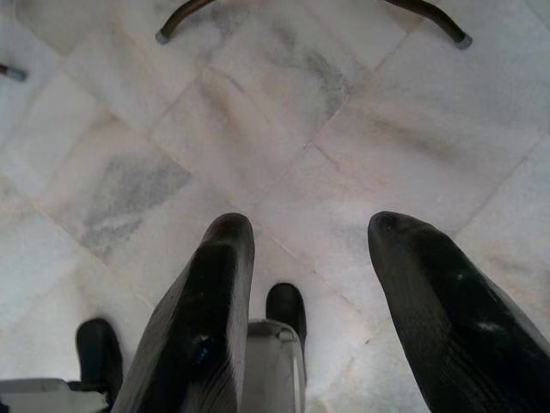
* **Euclidean distance the surface at (206, 160) to the surface at (201, 155):** 1.6 centimeters
* **the surface at (201, 155) distance to camera:** 70.1 centimeters
* **the surface at (41, 268) to the surface at (192, 23) dist:** 59.9 centimeters
* **d(the surface at (50, 219), the surface at (323, 64)):** 64.7 centimeters
* **depth reading for the surface at (41, 268):** 69.9 centimeters
